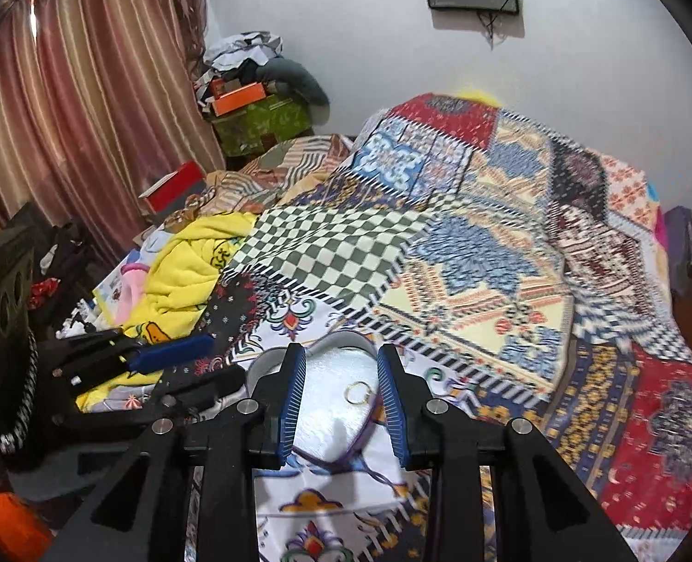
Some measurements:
How far away from the viewer does the spot at x=236, y=321 sit? Tell me briefly.
Close to 28.9 centimetres.
how about the spot at x=461, y=84, is it farther than 45 centimetres from the camera
Answer yes or no.
Yes
How distant is the spot at x=315, y=122 from the spot at x=464, y=234? Answer in a sentence.
The distance is about 171.0 centimetres.
Please report the distance between the lens and the spot at x=184, y=266. Tell me briefly.
Estimated at 44.8 centimetres.
